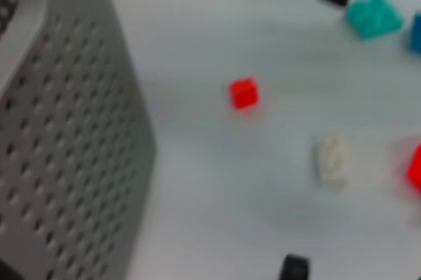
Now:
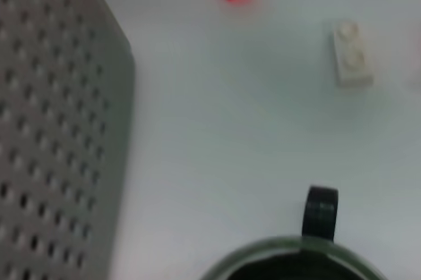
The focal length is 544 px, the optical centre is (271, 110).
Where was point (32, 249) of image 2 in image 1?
[64, 269]
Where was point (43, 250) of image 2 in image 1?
[70, 274]
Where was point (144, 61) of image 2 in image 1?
[162, 151]
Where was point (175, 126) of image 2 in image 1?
[180, 205]
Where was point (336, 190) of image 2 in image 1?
[308, 259]
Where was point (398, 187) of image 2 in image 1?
[360, 272]
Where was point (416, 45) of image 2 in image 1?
[384, 160]
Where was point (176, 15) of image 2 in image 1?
[193, 118]
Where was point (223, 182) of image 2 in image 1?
[215, 254]
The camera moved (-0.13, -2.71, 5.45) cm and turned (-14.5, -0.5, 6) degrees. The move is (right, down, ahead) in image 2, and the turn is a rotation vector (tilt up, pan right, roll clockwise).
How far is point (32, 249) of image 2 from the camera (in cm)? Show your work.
In image 1: (64, 269)
Lens distortion: small
Corrected for the turn = (64, 269) rotated by (14.5, 0.5, -6) degrees = (88, 146)
Parallax in y = 146 - 249 = -103 px
Pixels from centre = 146 - 110 = 36 px
Depth = (focal length * move down - pixels from centre * move ahead) / parallax = (544 * (-2.71) - 36 * 5.45) / (-103) = (-1474.24 - 196.2) / (-103) = -1670.44 / (-103) = 16.2 cm
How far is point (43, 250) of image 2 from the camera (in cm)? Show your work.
In image 1: (70, 274)
Lens distortion: small
Corrected for the turn = (70, 274) rotated by (14.5, 0.5, -6) degrees = (95, 150)
Parallax in y = 150 - 250 = -100 px
Pixels from centre = 150 - 110 = 40 px
Depth = (focal length * move down - pixels from centre * move ahead) / parallax = (544 * (-2.71) - 40 * 5.45) / (-100) = (-1474.24 - 218) / (-100) = -1692.24 / (-100) = 16.9 cm
